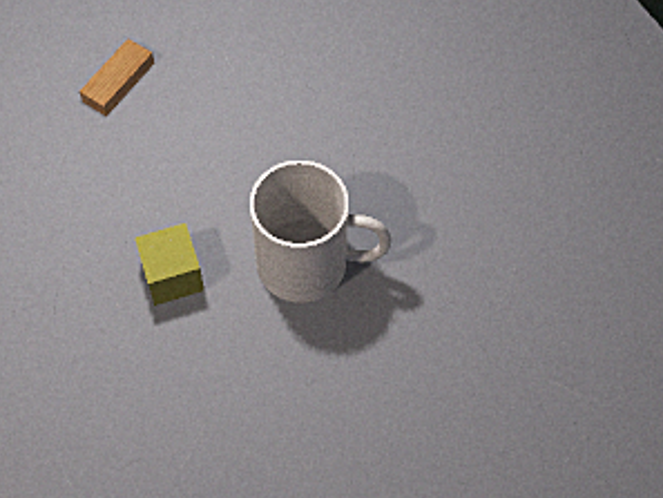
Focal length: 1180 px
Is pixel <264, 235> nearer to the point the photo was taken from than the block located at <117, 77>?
yep
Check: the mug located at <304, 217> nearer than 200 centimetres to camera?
yep
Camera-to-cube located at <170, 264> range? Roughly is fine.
99 centimetres
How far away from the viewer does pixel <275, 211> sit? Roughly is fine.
102 centimetres
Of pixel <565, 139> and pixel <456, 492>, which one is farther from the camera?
pixel <565, 139>
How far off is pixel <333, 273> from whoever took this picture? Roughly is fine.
100 centimetres
